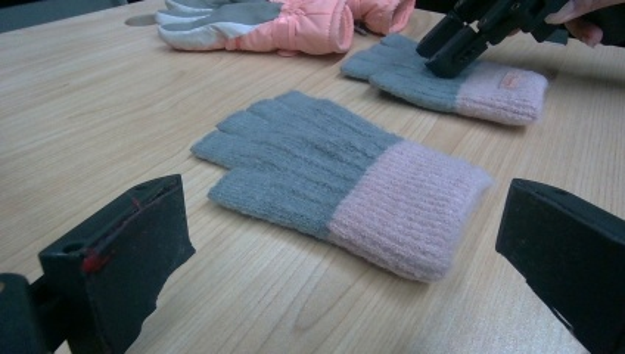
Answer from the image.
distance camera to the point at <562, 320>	2.8 inches.
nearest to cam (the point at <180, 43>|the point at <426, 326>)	The point at <426, 326>.
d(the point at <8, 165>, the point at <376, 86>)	9.9 inches.
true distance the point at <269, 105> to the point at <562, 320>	7.7 inches.
